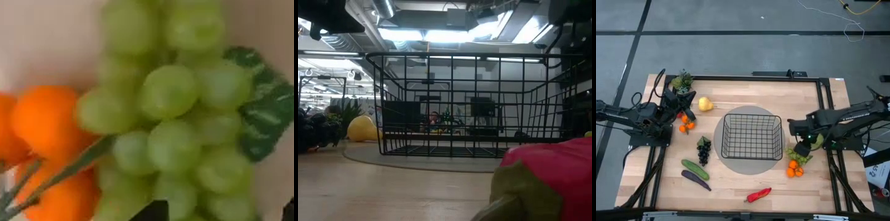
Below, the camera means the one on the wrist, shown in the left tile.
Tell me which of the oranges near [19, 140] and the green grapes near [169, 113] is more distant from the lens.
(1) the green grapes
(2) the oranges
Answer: 2
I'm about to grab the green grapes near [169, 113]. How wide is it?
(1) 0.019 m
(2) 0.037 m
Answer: 1
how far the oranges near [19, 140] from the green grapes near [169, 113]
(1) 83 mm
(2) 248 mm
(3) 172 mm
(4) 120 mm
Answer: 1
